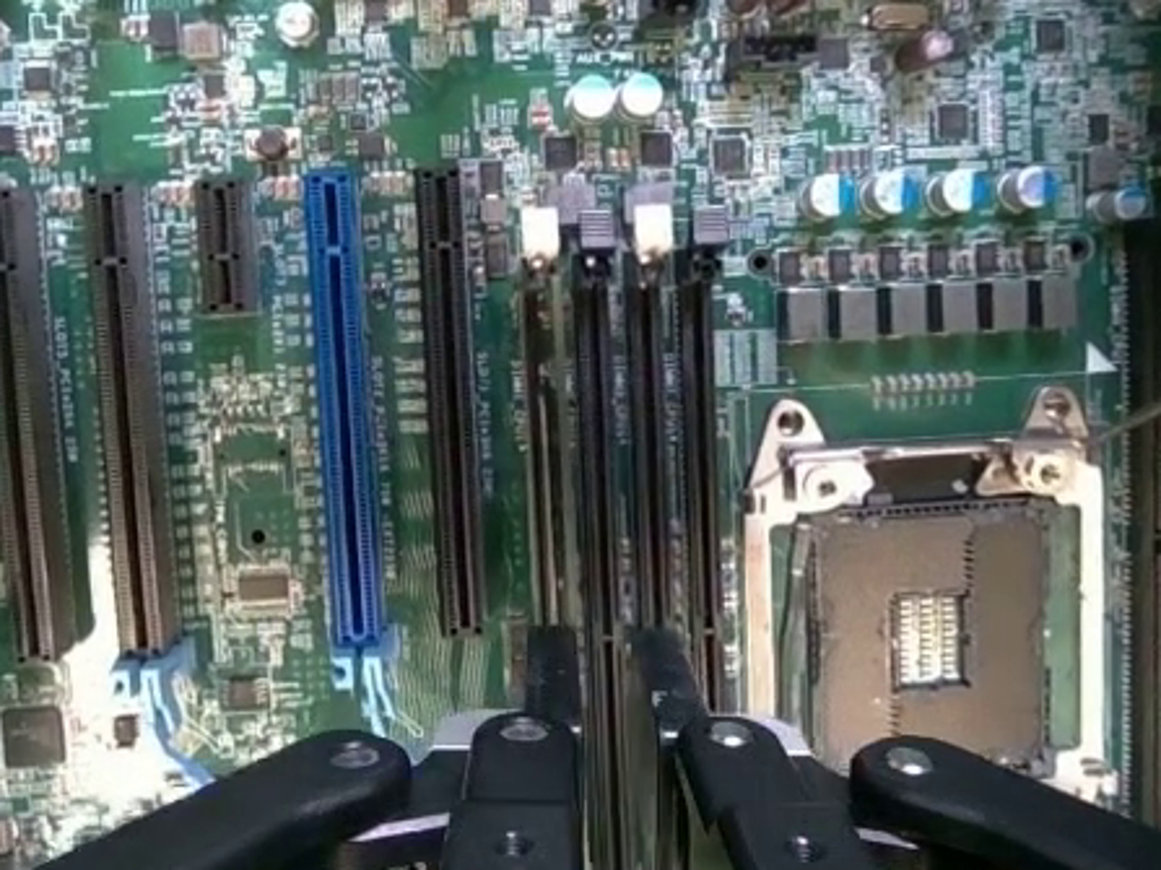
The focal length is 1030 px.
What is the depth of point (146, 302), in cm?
19.7
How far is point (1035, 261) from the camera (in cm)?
20.8
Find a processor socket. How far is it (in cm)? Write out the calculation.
Location: (931, 611)
Opposite edges: (742, 606), (1108, 592)
Size in pixels = sqrt((1108 - 742)^2 + (606 - 592)^2) = 366 px
Actual size ≈ 7.9 cm
Distance from the camera = focal length * actual size / size in pixels = 1030 * 7.9 / 366 = 22.2 cm
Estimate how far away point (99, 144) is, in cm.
19.7
